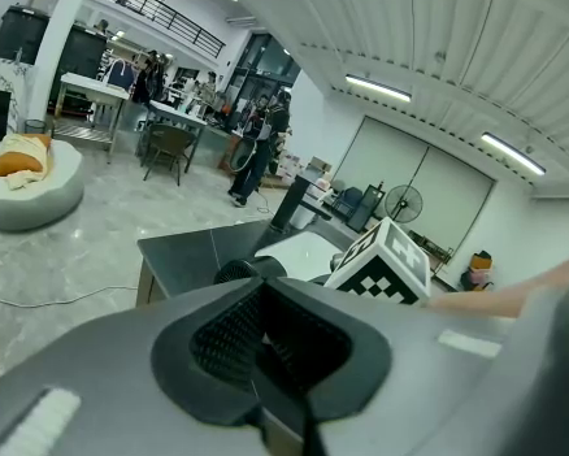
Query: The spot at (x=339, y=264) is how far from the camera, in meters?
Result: 0.204 meters
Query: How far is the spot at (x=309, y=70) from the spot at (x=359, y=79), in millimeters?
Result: 1379 millimeters
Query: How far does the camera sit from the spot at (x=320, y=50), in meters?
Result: 2.586 meters
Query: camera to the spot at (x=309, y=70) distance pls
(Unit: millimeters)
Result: 3339 millimeters
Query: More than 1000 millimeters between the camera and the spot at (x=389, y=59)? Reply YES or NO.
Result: YES
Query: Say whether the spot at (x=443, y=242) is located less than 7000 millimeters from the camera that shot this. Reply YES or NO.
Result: YES
